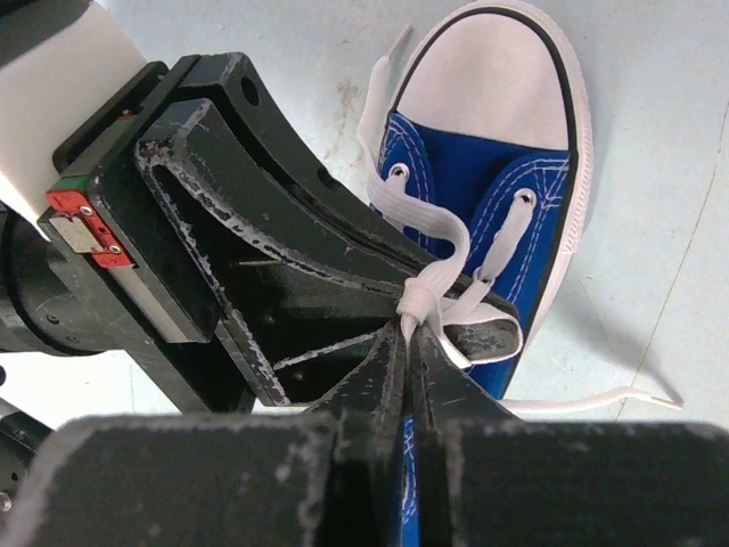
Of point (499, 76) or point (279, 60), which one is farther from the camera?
point (279, 60)

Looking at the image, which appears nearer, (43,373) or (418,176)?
(418,176)

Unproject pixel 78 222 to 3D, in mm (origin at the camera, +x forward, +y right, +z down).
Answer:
(101, -56, -10)

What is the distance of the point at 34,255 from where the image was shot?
13.7cm

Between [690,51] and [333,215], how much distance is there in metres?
0.165

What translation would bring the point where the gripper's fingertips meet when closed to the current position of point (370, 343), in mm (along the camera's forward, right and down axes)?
(2, -11, 3)

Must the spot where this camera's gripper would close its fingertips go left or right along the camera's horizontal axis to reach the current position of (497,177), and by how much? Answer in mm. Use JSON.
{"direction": "right", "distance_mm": 37}

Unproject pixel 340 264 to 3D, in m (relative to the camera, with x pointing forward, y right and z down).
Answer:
(0.131, -0.006, -0.002)

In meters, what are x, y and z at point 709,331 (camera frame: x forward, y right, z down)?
(0.194, 0.147, 0.025)

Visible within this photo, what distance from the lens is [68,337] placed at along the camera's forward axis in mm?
147

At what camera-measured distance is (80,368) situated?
329mm

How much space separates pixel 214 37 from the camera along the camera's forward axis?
10.43 inches

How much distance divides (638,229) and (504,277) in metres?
0.069

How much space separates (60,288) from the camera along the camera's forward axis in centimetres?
13.5

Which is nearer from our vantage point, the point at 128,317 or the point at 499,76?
the point at 128,317

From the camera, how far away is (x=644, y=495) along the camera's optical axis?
30 mm

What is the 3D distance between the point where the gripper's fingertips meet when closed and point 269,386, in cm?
4.7

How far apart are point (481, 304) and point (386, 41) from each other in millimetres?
145

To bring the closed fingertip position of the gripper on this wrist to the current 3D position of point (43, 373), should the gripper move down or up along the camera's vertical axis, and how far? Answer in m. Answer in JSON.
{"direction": "down", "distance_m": 0.048}

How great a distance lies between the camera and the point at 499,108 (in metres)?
0.178

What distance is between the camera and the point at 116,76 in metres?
0.126

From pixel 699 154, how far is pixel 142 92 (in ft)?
0.666

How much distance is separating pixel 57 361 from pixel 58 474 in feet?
1.156

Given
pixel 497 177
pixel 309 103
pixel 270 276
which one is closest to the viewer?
pixel 270 276

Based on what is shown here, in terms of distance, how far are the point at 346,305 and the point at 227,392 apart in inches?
1.81

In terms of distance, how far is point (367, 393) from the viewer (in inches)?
3.61

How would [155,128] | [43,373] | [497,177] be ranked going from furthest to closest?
[43,373] > [497,177] > [155,128]
